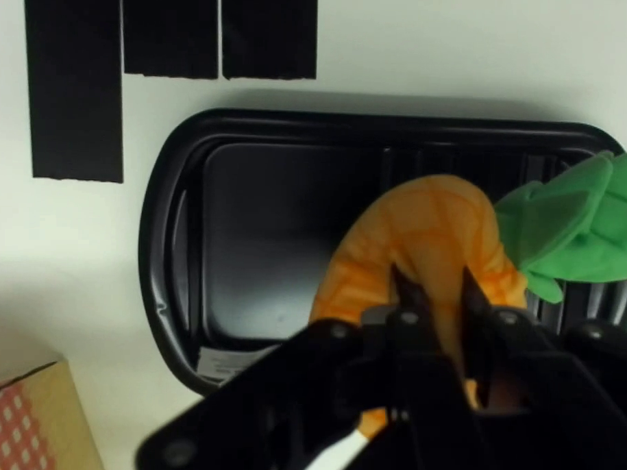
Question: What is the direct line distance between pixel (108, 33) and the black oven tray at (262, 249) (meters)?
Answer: 0.139 m.

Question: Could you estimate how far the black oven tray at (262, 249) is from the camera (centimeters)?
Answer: 28.5 cm.

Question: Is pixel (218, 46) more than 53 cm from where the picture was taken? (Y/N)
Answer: N.

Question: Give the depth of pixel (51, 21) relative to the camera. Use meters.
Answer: 0.269 m.

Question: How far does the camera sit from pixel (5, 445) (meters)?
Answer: 0.217 m.

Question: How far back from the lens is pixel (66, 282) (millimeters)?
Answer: 294 mm.

